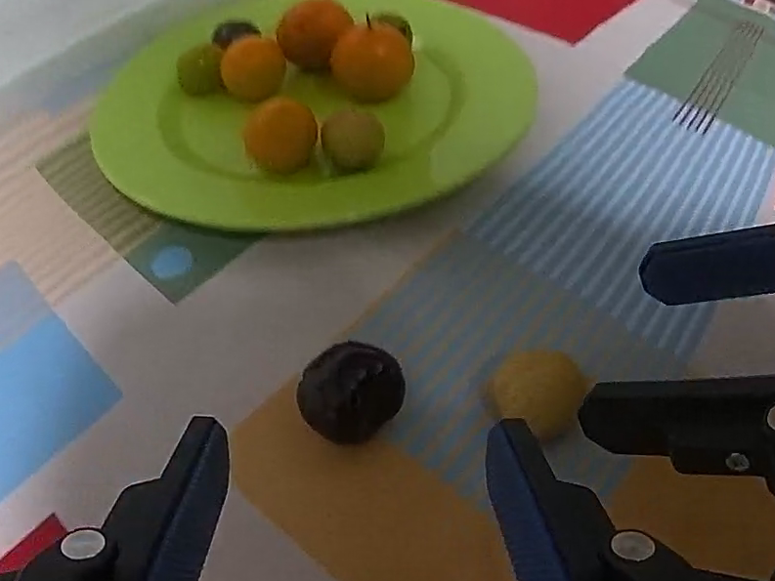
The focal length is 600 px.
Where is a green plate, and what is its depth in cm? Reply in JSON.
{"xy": [170, 150], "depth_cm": 26.0}
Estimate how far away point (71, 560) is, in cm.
7.0
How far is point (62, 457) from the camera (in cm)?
17.5
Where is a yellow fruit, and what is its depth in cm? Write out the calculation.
Pixel: (279, 133)
Edges: (267, 171), (291, 98)
Size in pixels = √((291 - 267)² + (171 - 98)²) = 77 px
True size ≈ 3.3 cm
Depth = focal length × true size / size in pixels = 600 × 3.3 / 77 = 25.7 cm
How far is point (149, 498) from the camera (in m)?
0.089
